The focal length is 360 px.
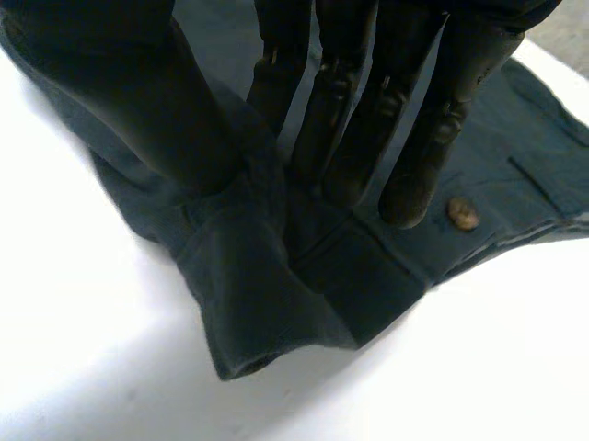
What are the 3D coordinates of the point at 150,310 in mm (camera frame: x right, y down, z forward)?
(-46, 30, 118)

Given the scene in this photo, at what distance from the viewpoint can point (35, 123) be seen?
149 millimetres

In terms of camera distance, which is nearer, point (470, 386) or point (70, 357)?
point (70, 357)

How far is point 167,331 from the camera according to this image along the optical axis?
0.115 metres

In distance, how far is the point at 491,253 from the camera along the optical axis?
188mm

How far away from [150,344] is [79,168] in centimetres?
7.6

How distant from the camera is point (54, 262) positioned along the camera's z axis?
0.119 metres

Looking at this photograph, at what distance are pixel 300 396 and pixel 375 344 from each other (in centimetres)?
3.7

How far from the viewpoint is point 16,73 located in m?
0.162

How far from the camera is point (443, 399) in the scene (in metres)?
0.132

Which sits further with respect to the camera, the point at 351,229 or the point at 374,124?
the point at 351,229

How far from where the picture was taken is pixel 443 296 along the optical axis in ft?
0.534

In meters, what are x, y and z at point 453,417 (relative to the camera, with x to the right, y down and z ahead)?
(0.059, 0.072, 0.130)

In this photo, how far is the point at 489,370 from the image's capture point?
14.8 cm

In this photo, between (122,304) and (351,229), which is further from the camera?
(351,229)

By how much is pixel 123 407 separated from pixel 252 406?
3.7cm
